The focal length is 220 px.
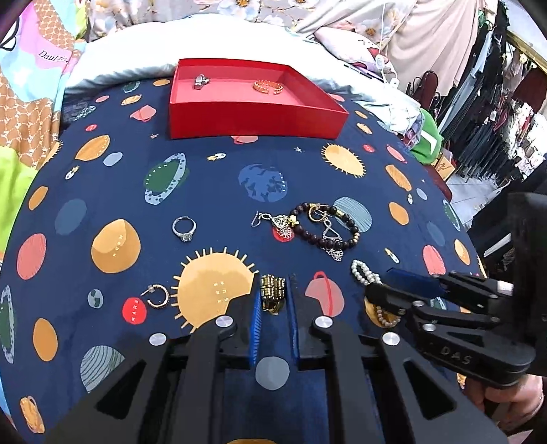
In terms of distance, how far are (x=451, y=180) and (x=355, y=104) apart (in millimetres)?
3161

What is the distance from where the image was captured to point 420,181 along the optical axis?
1.090 ft

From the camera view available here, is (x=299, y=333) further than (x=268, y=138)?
No

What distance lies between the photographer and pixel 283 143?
27.2cm

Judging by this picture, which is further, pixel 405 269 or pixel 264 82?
pixel 264 82

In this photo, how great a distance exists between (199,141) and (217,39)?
1.881 ft

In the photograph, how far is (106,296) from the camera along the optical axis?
11.9 centimetres

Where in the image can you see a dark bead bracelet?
(325, 233)

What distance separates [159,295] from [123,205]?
0.305 ft

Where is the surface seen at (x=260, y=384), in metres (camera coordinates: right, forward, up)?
(-0.009, 0.116, -0.107)

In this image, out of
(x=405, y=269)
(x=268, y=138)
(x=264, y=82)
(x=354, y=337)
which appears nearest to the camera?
(x=354, y=337)

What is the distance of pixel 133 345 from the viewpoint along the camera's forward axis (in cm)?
10.7

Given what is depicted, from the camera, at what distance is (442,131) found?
1.62 meters

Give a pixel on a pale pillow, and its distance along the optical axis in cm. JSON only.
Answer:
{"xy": [202, 52], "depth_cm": 38.6}

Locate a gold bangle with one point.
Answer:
(265, 86)

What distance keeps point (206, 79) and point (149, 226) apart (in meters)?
0.34

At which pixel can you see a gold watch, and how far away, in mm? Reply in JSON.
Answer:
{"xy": [273, 298], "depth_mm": 118}

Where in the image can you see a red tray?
[249, 98]

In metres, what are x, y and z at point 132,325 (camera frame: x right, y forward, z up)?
(-0.097, 0.115, -0.071)

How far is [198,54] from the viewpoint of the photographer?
1.206 ft

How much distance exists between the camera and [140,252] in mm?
148

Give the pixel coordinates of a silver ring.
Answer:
[184,229]

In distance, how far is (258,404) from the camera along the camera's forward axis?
107 millimetres
